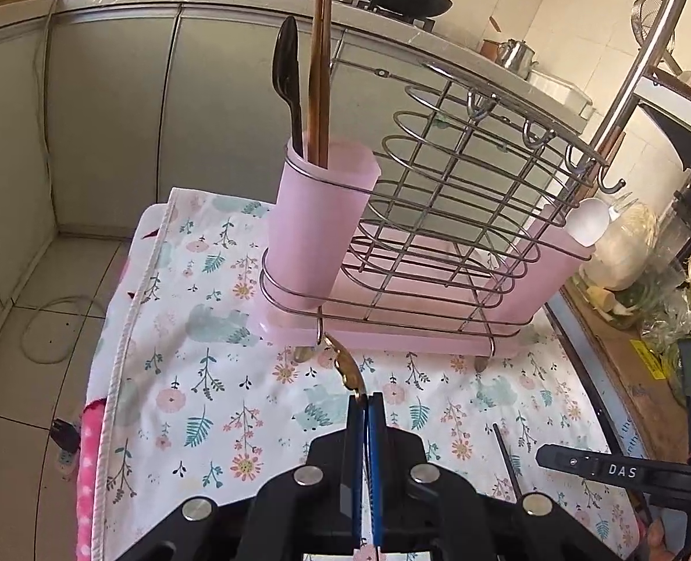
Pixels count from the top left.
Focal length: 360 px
Give me the range from the camera to the spot at pixel x=412, y=346. Report lengths in mm. No need to be exact.
=> Around 314 millimeters.
Tell me the distance between the camera and the spot at pixel x=648, y=443. Report lengths in mm. No need to be exact.
=> Around 305 millimeters.
Has the black spoon near x=288, y=78 got more than 77 millimeters of space between it and the camera? (yes/no)
=> Yes.
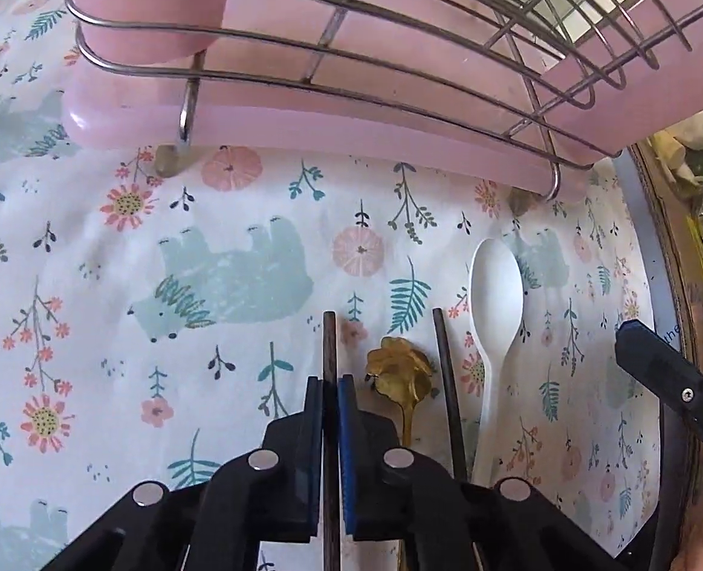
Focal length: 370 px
Give me the range from the camera to the floral cloth near x=93, y=248. Report lengths in mm. No need to be exact.
=> Around 111 millimeters.
Tell me the distance between the camera and the rack near x=395, y=36. Report lengths in mm. No need to be exact.
=> Around 148 millimeters.
Has the spot at pixel x=106, y=196 got more than 76 millimeters of space between it and the camera? (yes/no)
=> Yes.
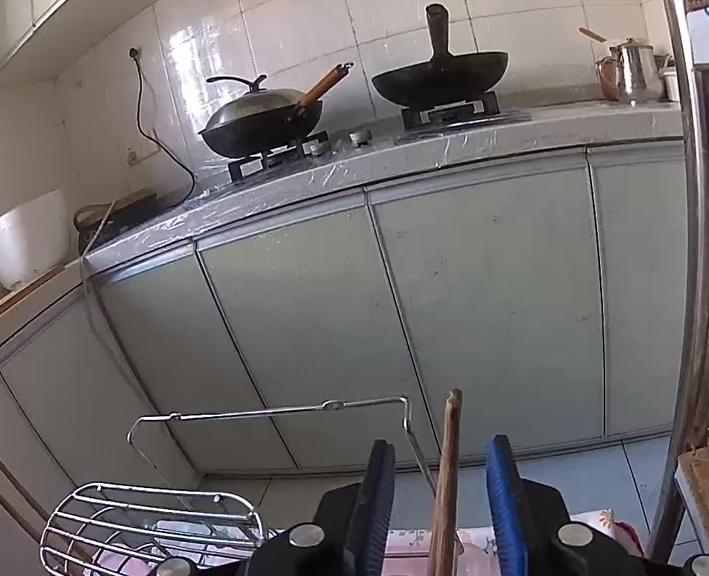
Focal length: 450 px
Give me the range from the camera to the spot at pixel x=94, y=359. Report lengths in mm. No need to be exact.
=> Around 1028 millimeters.
Tell me the distance between the camera and the spot at pixel x=536, y=574. Report lengths in mm. No need to be exact.
=> Around 64 millimeters.
Has the steel shelf post near x=691, y=205 got more than 130 millimeters of space between it and the camera? (yes/no)
=> Yes.
